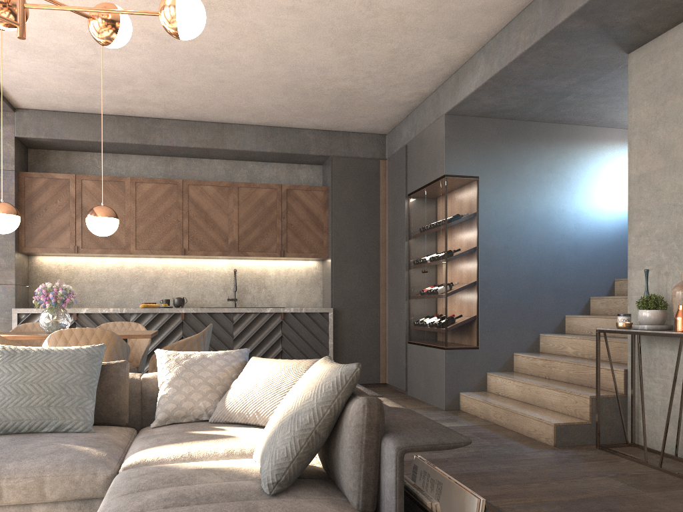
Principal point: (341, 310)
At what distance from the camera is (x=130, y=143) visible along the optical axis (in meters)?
6.45

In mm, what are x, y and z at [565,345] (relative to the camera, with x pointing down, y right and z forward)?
(316, 2022, 5307)

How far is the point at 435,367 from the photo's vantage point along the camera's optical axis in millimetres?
5678

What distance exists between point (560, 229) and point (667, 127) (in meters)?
1.97

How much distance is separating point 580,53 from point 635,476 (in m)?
2.87

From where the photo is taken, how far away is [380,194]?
7.09 metres

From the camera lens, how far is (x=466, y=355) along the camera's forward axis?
553 centimetres

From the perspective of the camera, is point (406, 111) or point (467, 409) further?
point (406, 111)

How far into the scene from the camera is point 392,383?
6887mm

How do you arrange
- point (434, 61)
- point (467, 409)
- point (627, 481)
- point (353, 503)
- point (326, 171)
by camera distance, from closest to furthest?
1. point (353, 503)
2. point (627, 481)
3. point (434, 61)
4. point (467, 409)
5. point (326, 171)

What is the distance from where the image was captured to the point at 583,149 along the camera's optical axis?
19.1 ft

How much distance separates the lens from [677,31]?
3.74m

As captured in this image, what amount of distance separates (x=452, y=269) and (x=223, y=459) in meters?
3.55

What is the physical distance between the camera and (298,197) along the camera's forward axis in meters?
7.02

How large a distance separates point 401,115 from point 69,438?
5007 mm

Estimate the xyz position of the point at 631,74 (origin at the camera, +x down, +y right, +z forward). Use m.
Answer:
(-1.66, 2.04, 4.15)

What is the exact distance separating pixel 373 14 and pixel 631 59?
184cm

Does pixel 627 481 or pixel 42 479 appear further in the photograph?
pixel 627 481

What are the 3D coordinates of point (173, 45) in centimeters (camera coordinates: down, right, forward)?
(-211, -134, 469)

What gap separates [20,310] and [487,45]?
202 inches

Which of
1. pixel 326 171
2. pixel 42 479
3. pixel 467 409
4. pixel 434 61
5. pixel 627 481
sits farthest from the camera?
pixel 326 171

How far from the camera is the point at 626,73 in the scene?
4509 mm

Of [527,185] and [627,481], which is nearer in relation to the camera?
[627,481]
